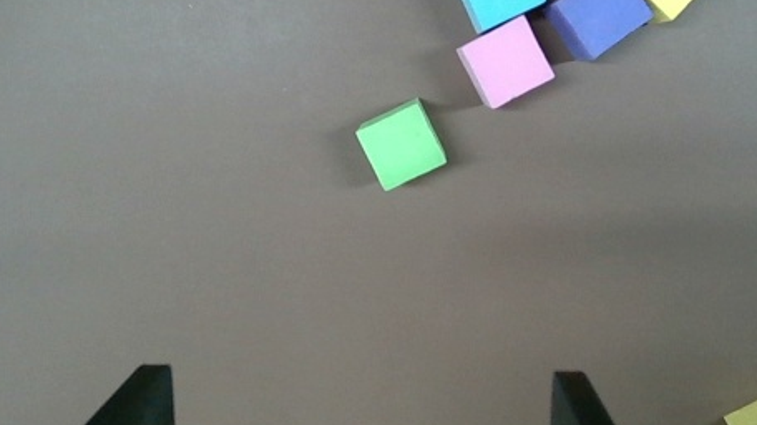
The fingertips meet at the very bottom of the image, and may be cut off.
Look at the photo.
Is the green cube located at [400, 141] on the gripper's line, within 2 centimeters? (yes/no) No.
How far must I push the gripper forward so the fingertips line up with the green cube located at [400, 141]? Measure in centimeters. 40.6 centimeters ahead.
